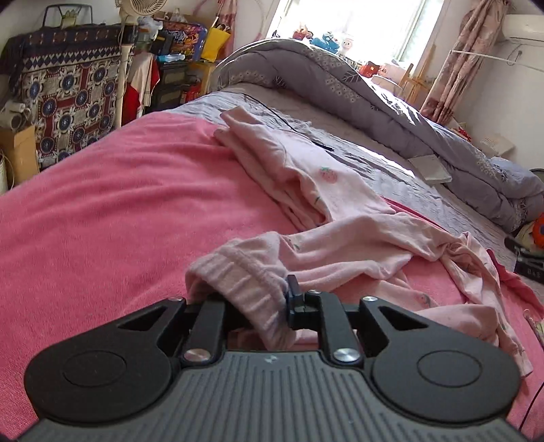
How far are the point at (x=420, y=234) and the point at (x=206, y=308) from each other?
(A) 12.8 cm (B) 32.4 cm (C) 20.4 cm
(B) 32.4 cm
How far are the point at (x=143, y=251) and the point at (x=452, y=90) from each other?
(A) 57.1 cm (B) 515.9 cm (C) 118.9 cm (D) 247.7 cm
(D) 247.7 cm
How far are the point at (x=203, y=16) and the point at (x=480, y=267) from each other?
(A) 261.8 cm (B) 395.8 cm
(A) 261.8 cm
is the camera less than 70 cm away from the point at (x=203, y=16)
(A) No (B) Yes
(A) No
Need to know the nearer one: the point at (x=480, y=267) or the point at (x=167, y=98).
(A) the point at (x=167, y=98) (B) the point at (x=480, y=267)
(B) the point at (x=480, y=267)
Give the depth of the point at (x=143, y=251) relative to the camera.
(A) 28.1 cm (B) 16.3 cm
(B) 16.3 cm
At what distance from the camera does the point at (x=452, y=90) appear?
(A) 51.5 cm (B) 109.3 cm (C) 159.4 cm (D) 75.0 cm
(C) 159.4 cm
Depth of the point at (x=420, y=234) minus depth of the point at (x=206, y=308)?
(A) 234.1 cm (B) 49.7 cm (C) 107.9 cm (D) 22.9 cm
(D) 22.9 cm
